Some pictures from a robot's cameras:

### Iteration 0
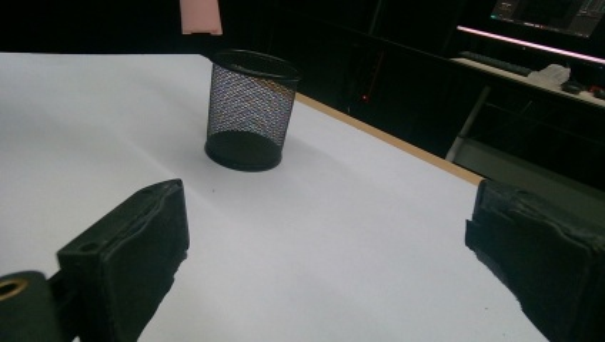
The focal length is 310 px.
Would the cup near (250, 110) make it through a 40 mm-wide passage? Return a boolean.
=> false

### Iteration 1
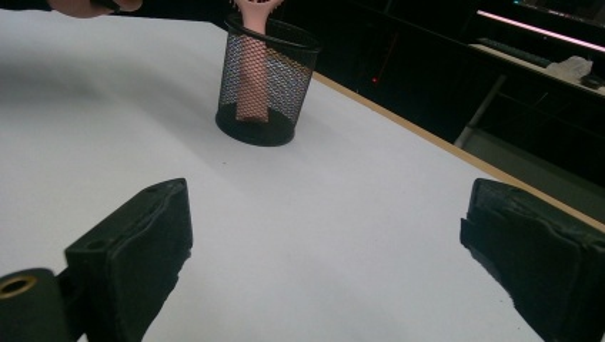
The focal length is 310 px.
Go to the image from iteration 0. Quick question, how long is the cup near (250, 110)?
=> close to 122 mm
